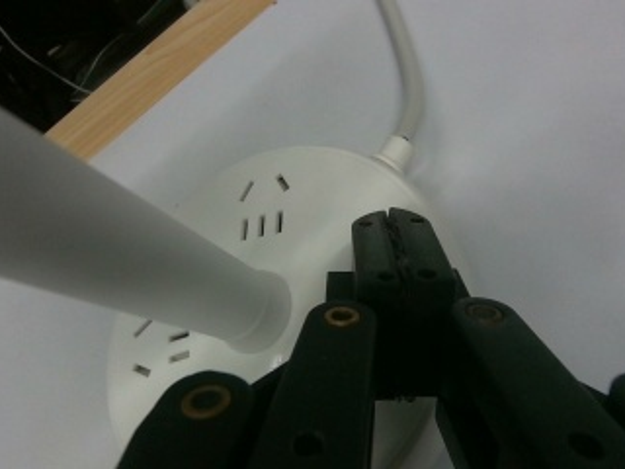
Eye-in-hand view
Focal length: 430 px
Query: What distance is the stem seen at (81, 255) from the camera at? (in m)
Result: 0.074 m
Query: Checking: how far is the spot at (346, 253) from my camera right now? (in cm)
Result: 12.1 cm
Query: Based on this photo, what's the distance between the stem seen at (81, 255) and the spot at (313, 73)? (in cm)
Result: 15.6 cm
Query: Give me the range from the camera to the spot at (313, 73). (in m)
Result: 0.202 m
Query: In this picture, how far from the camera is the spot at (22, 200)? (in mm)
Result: 64 mm
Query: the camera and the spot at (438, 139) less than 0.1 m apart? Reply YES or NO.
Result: NO
